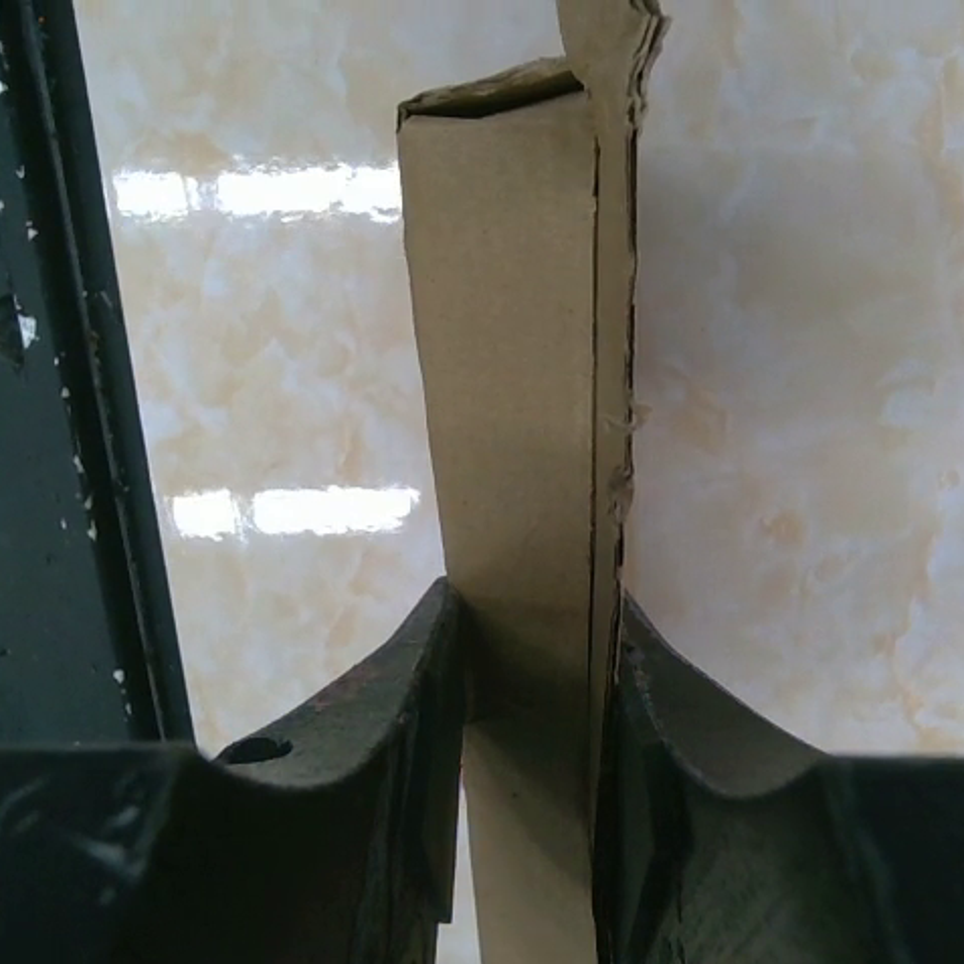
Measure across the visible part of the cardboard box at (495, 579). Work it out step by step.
Physical size ~ 13.2 cm
Edge pixels: (475, 876), (530, 66)
Size in pixels = sqrt((530 - 475)**2 + (876 - 66)**2) = 812 px
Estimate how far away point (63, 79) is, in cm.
21.9
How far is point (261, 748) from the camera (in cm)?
7.4
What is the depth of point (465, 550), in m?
0.124
